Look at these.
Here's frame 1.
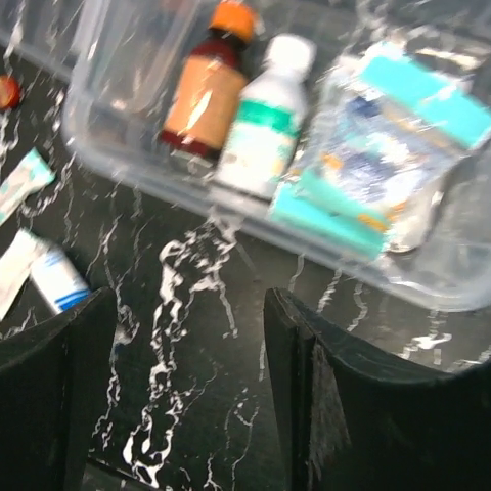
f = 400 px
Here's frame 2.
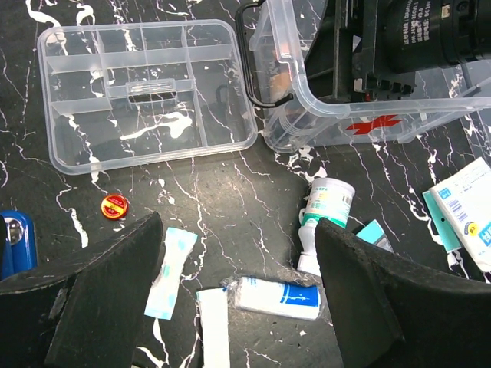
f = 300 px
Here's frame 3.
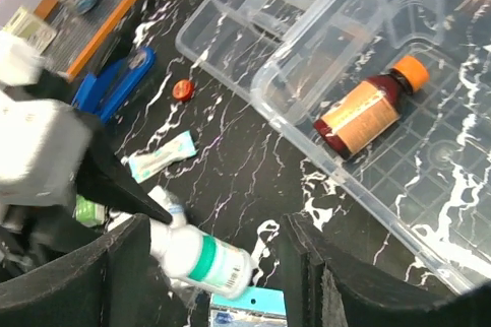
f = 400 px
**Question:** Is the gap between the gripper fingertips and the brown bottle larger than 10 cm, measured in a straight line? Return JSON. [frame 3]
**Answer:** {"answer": true}

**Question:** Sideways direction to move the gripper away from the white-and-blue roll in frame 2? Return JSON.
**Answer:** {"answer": "left"}

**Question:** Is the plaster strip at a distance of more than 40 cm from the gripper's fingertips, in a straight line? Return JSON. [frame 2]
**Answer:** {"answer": false}

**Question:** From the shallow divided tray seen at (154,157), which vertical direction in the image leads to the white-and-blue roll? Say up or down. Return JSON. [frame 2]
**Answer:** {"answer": "down"}

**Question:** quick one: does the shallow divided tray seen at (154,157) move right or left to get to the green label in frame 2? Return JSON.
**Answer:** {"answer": "right"}

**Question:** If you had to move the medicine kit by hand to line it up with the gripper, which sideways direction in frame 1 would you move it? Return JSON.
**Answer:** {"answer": "left"}

